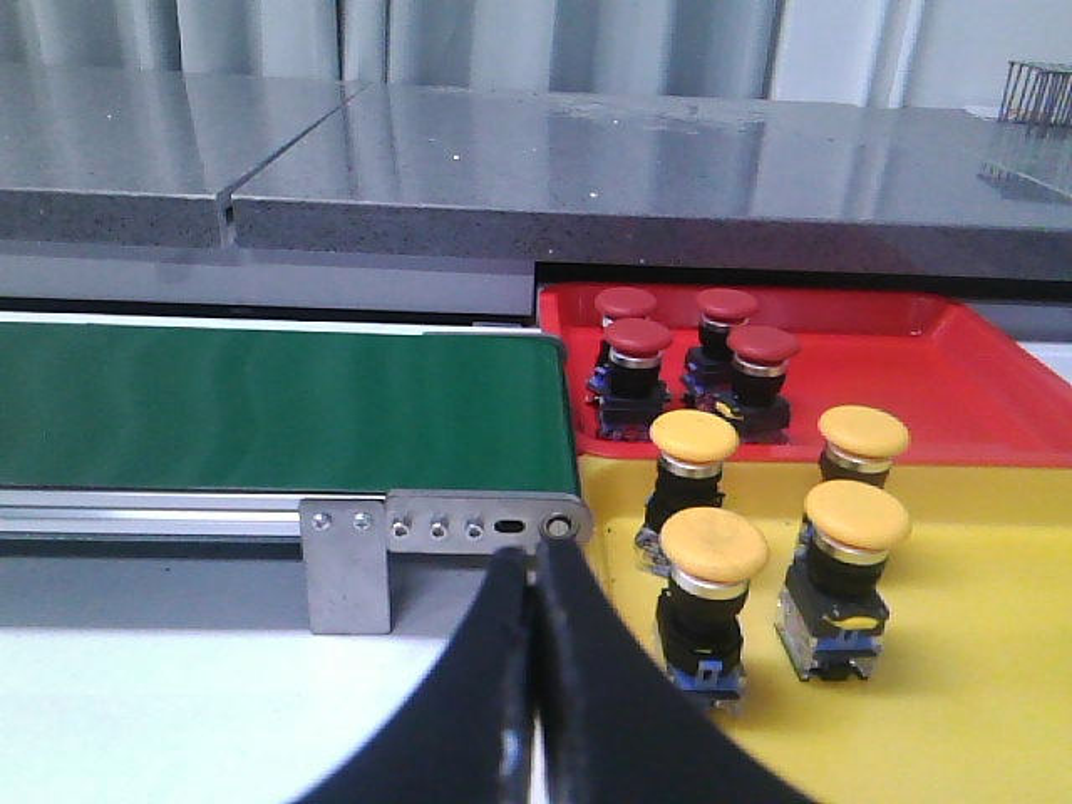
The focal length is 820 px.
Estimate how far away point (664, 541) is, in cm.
29.7
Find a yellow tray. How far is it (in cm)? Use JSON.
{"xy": [962, 712], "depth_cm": 32.3}
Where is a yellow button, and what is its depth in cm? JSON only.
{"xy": [709, 543], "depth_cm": 29.3}
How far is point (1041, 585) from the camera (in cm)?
39.0
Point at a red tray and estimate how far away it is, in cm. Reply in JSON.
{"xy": [913, 355], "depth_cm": 61.5}
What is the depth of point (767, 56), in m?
1.189
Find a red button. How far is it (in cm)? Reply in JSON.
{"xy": [757, 344], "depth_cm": 44.3}
